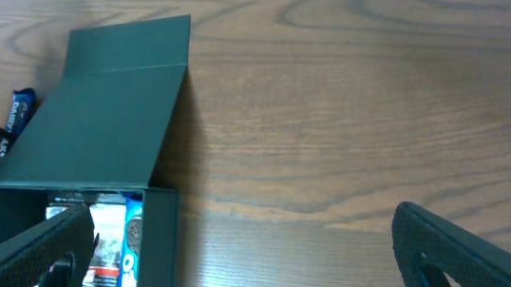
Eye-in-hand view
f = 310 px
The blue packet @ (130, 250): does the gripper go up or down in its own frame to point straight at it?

down

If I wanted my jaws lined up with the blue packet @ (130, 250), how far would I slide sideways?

left by 11.5 centimeters

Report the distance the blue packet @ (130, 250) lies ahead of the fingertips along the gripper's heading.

16.3 centimeters

